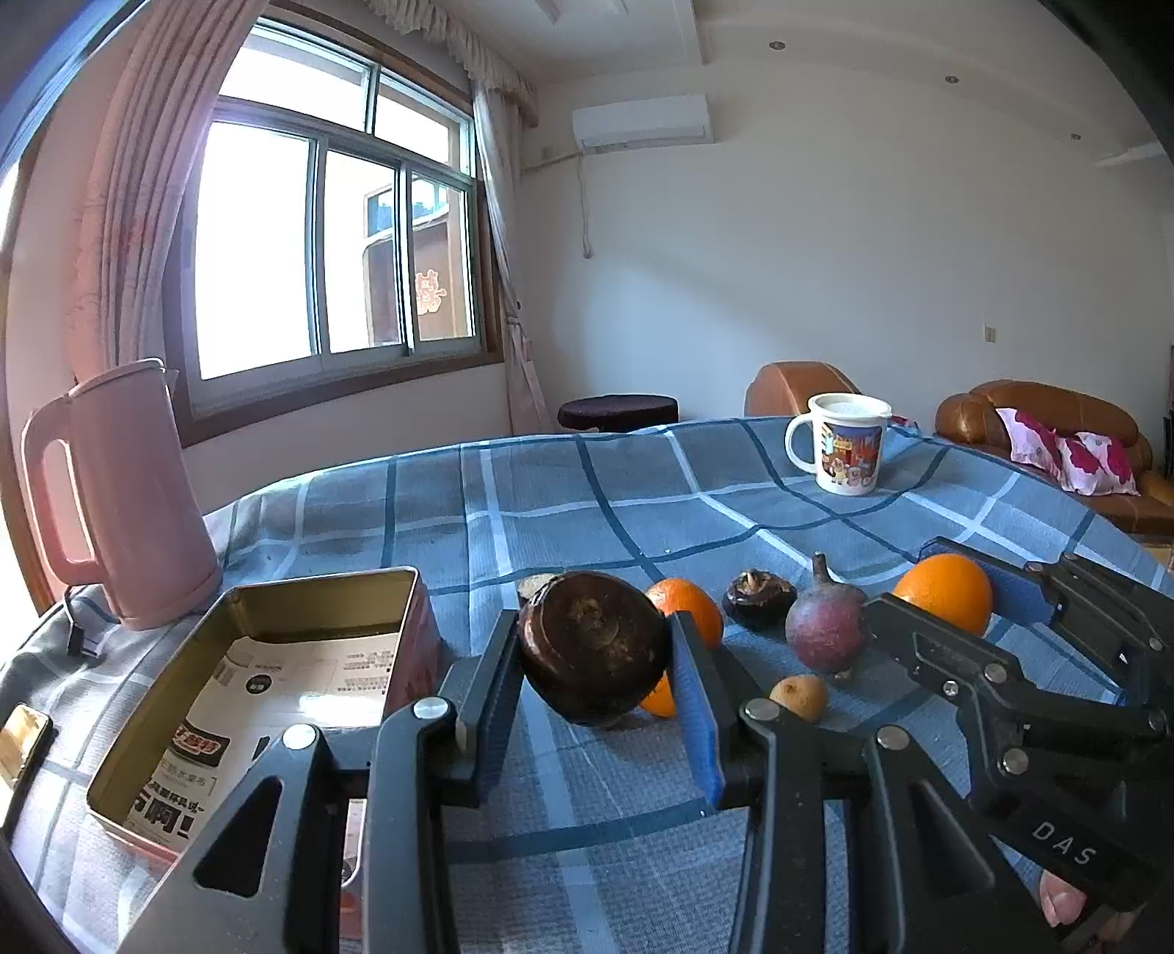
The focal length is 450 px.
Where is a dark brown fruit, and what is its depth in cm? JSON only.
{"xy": [593, 641], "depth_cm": 10.4}
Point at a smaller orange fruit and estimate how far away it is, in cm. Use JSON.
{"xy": [947, 584], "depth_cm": 10.2}
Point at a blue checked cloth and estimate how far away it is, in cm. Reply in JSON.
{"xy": [596, 849], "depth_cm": 12.9}
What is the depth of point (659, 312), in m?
2.419
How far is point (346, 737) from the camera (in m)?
0.070
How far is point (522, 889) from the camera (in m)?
0.113
